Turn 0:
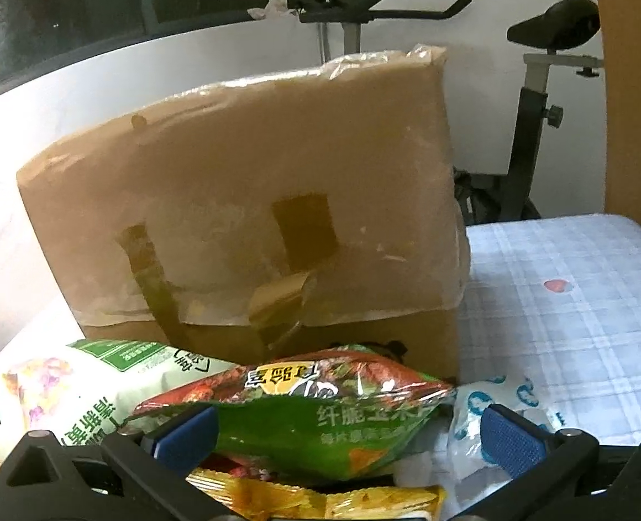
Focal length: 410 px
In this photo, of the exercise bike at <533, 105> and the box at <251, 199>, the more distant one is the exercise bike.
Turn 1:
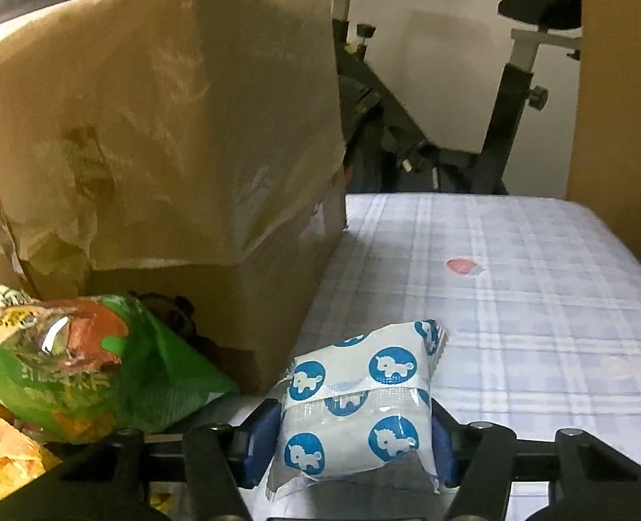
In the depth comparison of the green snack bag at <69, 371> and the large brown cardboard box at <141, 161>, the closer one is the green snack bag.
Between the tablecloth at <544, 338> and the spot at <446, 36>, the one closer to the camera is the tablecloth at <544, 338>.
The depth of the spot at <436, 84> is one hundred nineteen centimetres.
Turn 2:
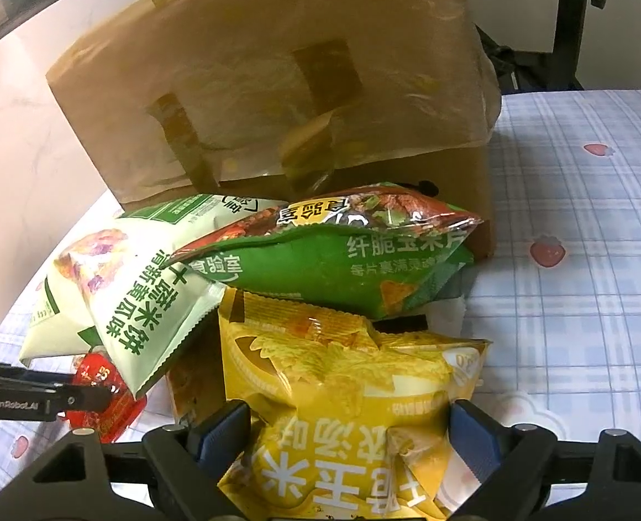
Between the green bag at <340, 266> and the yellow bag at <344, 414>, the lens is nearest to the yellow bag.
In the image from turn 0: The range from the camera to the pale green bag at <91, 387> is eighteen centimetres.
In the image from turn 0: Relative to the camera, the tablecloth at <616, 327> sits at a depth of twenty-eight centimetres.
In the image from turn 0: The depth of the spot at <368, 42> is one hundred thirty-six centimetres.
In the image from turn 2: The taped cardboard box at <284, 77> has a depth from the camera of twenty centimetres.
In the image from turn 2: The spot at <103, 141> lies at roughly twenty-eight centimetres from the camera.
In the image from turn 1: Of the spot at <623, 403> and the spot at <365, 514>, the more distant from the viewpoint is the spot at <623, 403>.
